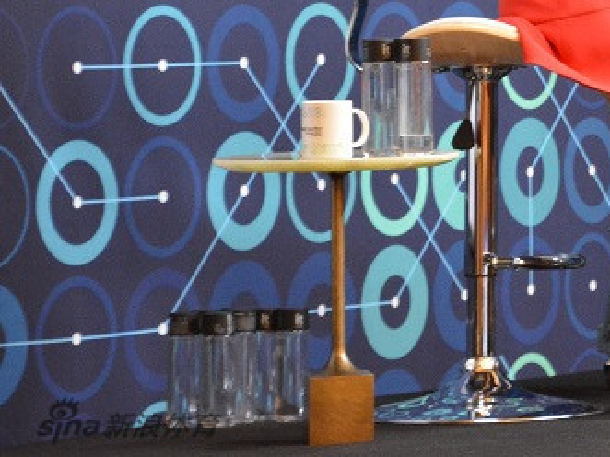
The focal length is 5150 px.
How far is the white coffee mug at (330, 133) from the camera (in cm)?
851.0
